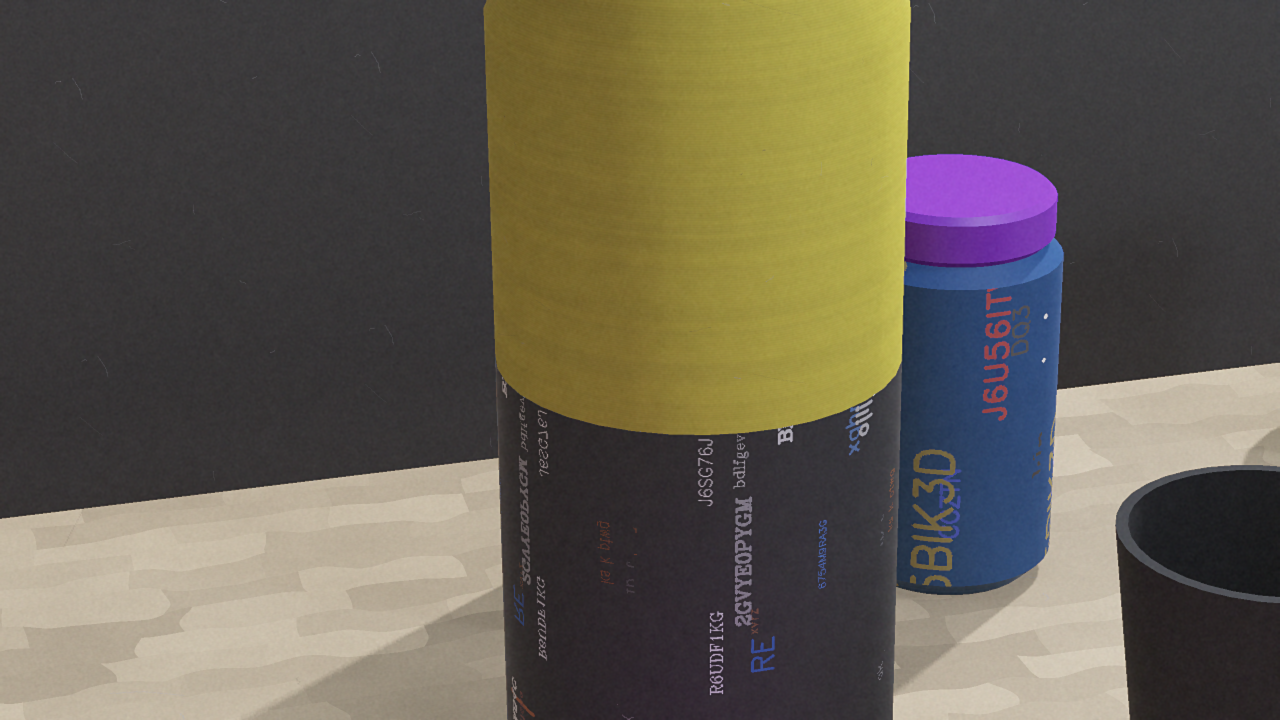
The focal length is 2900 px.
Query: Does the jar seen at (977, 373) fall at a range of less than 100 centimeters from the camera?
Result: yes
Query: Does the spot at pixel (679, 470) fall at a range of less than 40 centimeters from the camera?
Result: no
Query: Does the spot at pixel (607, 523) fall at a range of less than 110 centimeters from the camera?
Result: yes
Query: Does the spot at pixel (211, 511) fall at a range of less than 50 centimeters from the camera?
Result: no
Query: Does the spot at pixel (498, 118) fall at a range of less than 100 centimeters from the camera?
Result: yes
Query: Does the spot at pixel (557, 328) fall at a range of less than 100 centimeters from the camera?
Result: yes
